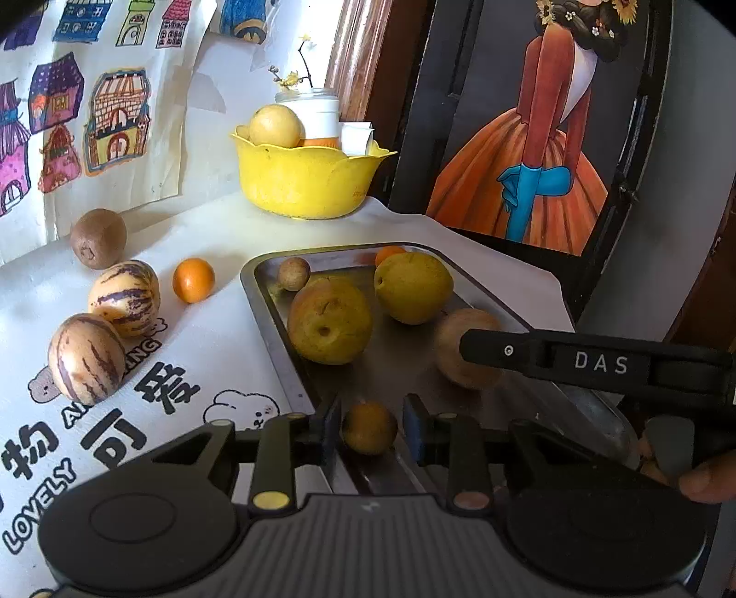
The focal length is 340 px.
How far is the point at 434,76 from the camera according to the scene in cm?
57.3

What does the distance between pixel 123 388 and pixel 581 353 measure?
224 millimetres

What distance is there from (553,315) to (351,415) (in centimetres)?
28.9

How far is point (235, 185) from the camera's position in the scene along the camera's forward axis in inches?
17.32

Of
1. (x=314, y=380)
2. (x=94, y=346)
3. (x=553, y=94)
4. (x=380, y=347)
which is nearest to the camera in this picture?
(x=94, y=346)

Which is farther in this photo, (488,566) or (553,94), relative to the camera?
(553,94)

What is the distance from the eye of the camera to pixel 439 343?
0.664 ft

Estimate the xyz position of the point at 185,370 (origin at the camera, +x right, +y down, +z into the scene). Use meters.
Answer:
(-0.110, 0.030, 0.180)

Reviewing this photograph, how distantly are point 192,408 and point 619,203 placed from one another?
1.234 meters

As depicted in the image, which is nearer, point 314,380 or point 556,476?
point 556,476

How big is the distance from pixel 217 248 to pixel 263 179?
4.03 inches

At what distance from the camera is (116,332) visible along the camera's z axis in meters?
0.150

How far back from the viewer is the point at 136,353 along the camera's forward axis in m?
0.179

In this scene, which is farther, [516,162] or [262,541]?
[516,162]

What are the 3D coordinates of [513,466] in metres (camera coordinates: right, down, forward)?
(0.039, 0.040, 0.082)

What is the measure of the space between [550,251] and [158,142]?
100.7cm

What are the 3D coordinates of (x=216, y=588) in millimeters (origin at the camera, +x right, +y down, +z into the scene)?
(-23, 40, 35)

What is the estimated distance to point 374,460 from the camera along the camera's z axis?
0.532ft

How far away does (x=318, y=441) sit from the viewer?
0.323 ft

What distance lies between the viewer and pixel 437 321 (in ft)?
0.900

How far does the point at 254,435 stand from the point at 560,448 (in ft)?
0.289

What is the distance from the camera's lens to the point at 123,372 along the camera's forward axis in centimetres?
16.4

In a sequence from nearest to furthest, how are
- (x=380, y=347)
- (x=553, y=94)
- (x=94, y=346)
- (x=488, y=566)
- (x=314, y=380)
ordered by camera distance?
1. (x=488, y=566)
2. (x=94, y=346)
3. (x=314, y=380)
4. (x=380, y=347)
5. (x=553, y=94)
